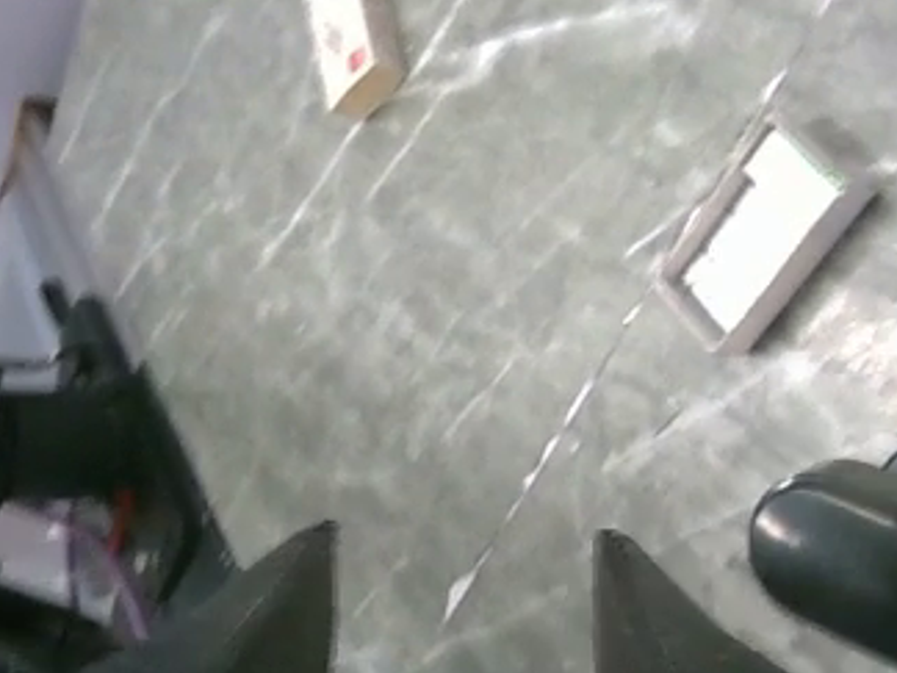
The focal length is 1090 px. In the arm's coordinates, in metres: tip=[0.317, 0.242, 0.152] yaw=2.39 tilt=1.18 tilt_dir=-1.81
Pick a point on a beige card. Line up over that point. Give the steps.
Beige card: pixel (350, 34)
Spot straight below the gripper: (776, 542)
Error right in the image ≈ -0.223 m
Error up in the image ≈ 0.179 m
Image right, in the arm's axes = (cos(yaw), sin(yaw)) = (cos(2.39), sin(2.39)) = (-0.731, 0.683)
Image up, in the arm's axes = (-sin(yaw), cos(yaw)) = (-0.683, -0.731)
Move = error right × image right + error up × image up = -0.223 × (-0.731, 0.683) + 0.179 × (-0.683, -0.731) = (0.041, -0.283) m
Goal = tip + move = (0.317, 0.242) + (0.041, -0.283) = (0.358, -0.041) m
Distance to move = √(0.041² + (-0.283)²) = 0.286 m
Lined up before the move (within 0.02 m)? 0.286 ≥ 0.02, so no
